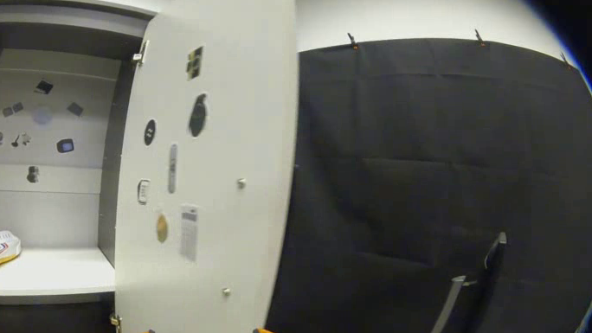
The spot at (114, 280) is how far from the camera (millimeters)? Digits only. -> 391
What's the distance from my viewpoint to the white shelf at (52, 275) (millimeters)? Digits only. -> 328
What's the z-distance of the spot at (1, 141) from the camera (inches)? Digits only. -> 15.6
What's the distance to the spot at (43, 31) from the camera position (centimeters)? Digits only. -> 35.2
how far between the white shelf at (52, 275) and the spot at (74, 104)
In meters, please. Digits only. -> 0.499
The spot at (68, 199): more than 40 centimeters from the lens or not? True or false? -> true
